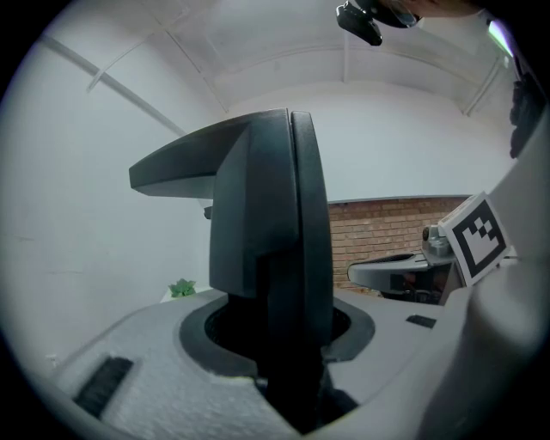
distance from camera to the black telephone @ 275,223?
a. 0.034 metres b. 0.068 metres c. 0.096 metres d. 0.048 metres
b
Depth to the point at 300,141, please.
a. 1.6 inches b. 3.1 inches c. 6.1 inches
b
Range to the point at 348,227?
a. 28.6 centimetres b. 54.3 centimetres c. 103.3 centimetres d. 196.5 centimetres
c
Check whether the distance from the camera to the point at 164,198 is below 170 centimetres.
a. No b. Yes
b
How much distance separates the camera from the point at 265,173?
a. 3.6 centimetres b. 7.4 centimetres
b
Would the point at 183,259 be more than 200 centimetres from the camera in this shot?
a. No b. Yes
a
